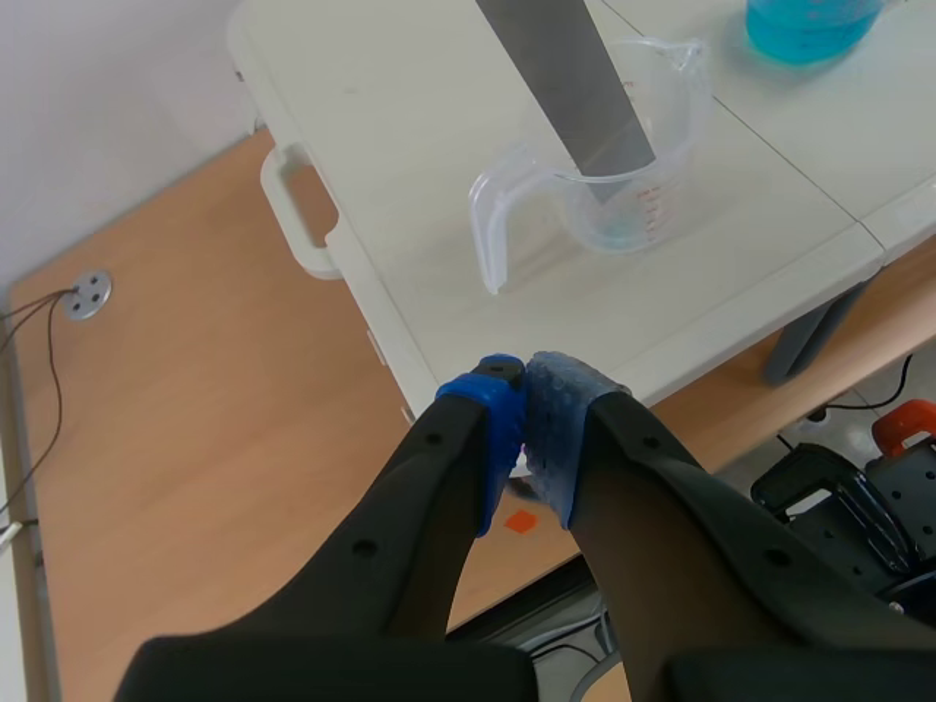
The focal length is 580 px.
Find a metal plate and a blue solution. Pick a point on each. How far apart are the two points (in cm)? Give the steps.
Metal plate: pixel (92, 288), depth ≈ 75.9 cm
Blue solution: pixel (794, 29), depth ≈ 34.5 cm
Difference in the image plane ≈ 70.9 cm
Depth difference = 75.9 - 34.5 = 41.4 cm
Distance = √(difference in the image plane² + depth difference²) = √(70.9² + 41.4²) = 82.1 cm
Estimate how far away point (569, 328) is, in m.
0.341
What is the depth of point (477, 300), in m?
0.362
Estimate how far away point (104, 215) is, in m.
0.797
